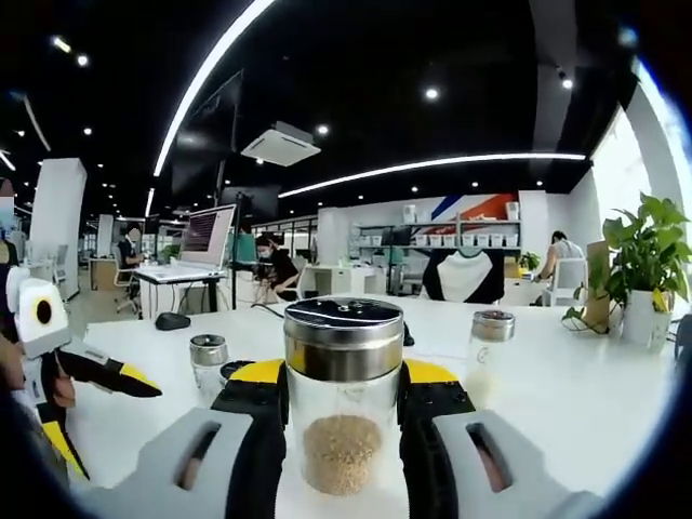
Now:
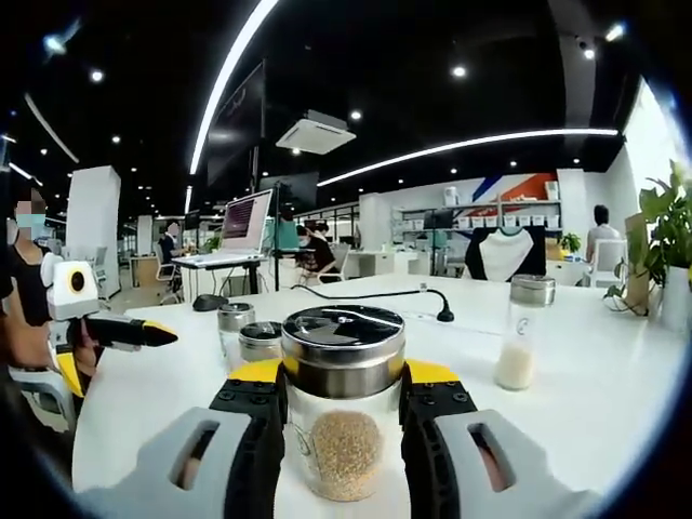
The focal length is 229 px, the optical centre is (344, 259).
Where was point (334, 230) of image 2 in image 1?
[291, 243]
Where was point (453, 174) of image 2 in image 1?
[414, 192]
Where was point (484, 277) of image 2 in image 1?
[442, 297]
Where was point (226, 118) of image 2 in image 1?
[197, 123]
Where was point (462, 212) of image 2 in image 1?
[420, 230]
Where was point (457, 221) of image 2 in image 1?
[415, 238]
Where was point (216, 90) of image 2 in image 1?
[190, 92]
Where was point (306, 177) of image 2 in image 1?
[268, 189]
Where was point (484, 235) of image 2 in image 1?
[443, 256]
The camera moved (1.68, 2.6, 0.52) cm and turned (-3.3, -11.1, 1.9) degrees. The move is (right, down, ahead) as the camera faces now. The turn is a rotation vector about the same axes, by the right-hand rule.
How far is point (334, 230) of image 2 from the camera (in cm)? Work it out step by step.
Match in image 1: (291, 243)
Lens distortion: small
With the camera's turn undone = (291, 243) rotated by (3.3, 11.1, -1.9) degrees = (335, 231)
Shift in x = 335 - 334 = 1 px, too small to triangulate
Depth ≈ 587.5 cm
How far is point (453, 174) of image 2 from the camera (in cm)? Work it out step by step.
Match in image 1: (414, 192)
Lens distortion: too large to triangulate
Depth ≈ 474.7 cm
